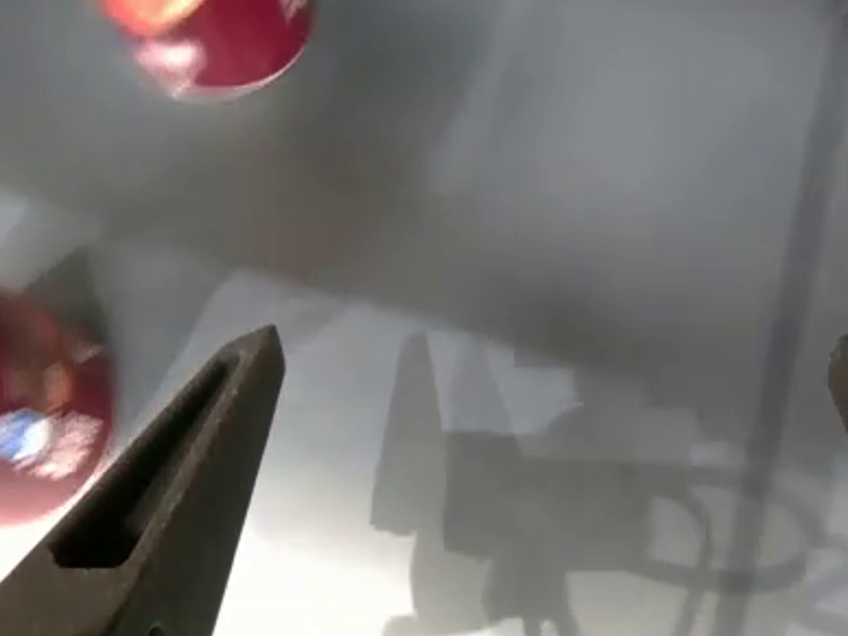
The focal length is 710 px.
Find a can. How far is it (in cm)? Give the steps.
Position in the image: (219, 33)
Edge pixels: (134, 40), (307, 40)
Span in pixels = 307 - 134 = 173 px
Real span ~ 5.9 cm
Depth = focal length * real span / span in pixels = 710 * 5.9 / 173 = 24.2 cm
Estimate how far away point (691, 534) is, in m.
0.222
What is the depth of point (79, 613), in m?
0.069
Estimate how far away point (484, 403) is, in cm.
23.3
